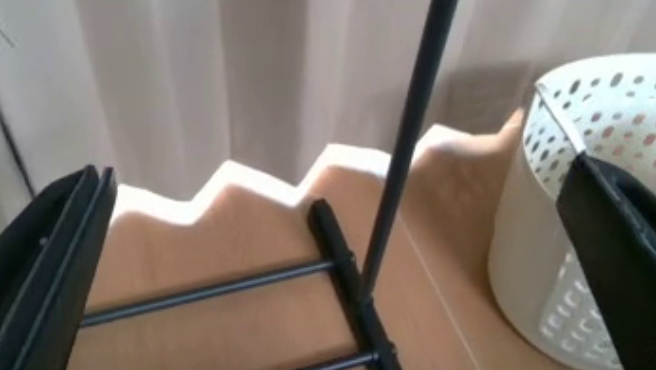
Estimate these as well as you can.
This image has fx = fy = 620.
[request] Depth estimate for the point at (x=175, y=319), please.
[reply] 92.4 cm or so.
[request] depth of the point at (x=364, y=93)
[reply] 106.5 cm.
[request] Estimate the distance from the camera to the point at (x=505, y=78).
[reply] I'd say 112.4 cm.
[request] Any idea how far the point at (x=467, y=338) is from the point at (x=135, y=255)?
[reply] About 54.2 cm.
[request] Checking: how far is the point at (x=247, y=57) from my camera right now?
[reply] 91.4 cm or so.
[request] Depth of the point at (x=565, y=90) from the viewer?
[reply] I'd say 89.7 cm.
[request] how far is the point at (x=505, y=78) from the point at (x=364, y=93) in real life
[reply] Straight line: 25.9 cm.
